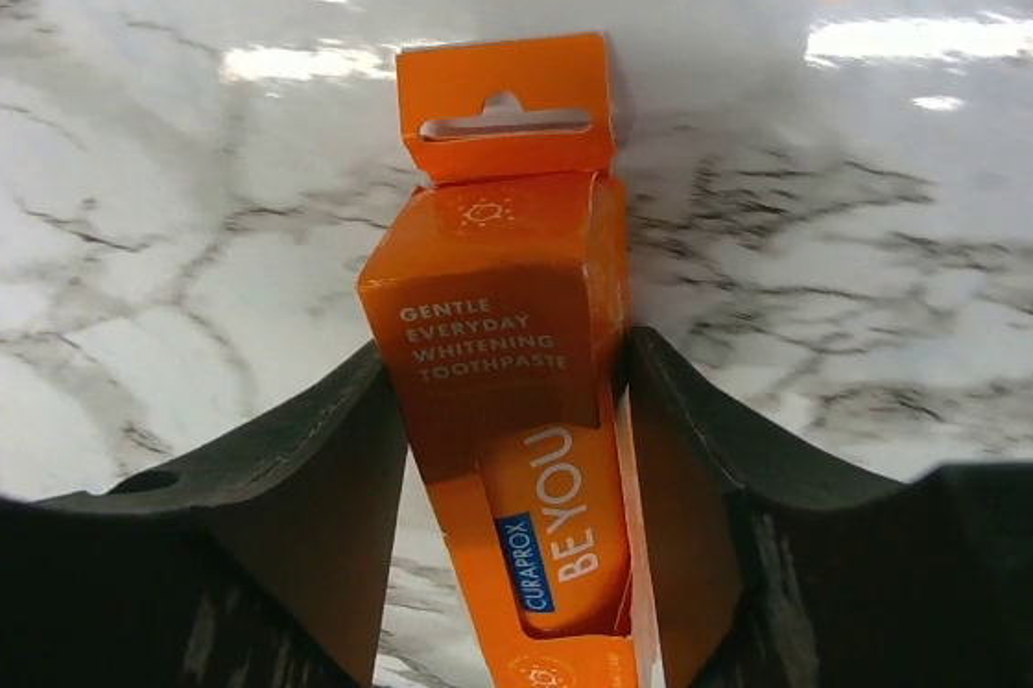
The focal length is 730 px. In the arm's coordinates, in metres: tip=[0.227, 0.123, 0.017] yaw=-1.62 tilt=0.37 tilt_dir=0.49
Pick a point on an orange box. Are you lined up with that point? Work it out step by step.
Orange box: pixel (493, 290)
Where the gripper would land: (519, 344)
Error right in the image ~ 0.003 m
Error up in the image ~ 0.032 m
Image right, in the arm's axes = (cos(yaw), sin(yaw)) = (cos(-1.62), sin(-1.62)) = (-0.049, -0.999)
Image up, in the arm's axes = (-sin(yaw), cos(yaw)) = (0.999, -0.049)
Move = error right * image right + error up * image up = 0.003 * (-0.049, -0.999) + 0.032 * (0.999, -0.049) = (0.032, -0.005) m
New position = tip + move = (0.227, 0.123) + (0.032, -0.005) = (0.259, 0.118) m
Distance to move = sqrt(0.032**2 + (-0.005)**2) = 0.032 m
Lined up (within 0.02 m)? 0.032 >= 0.02, so no
